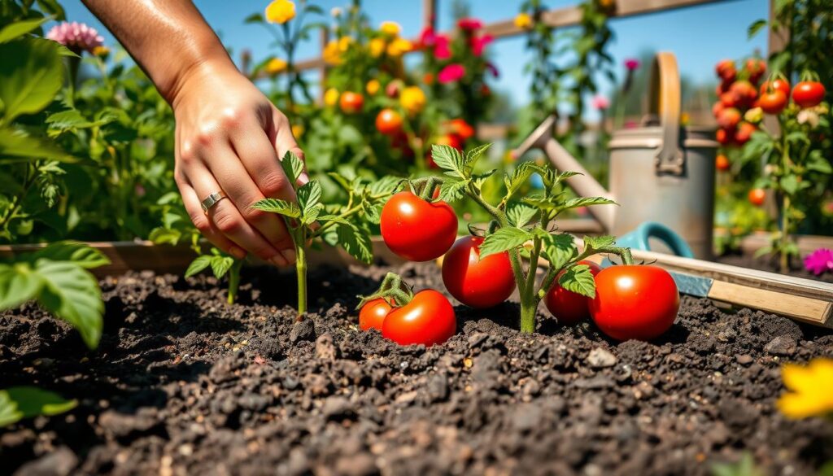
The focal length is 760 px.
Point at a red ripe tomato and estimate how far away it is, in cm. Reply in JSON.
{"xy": [634, 302], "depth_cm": 64.1}
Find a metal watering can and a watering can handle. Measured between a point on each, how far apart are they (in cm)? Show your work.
Metal watering can: pixel (651, 172), depth ~ 117.5 cm
Watering can handle: pixel (666, 111), depth ~ 107.9 cm
Difference in the image plane ~ 7.8 cm
Depth difference = 117.5 - 107.9 = 9.6 cm
Distance = sqrt(difference in the image plane**2 + depth difference**2) = sqrt(7.8**2 + 9.6**2) = 12.4 cm
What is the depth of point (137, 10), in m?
0.76
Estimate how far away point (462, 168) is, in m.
0.65
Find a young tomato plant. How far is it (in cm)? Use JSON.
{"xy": [528, 227], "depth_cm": 66.1}
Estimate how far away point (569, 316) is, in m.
0.69
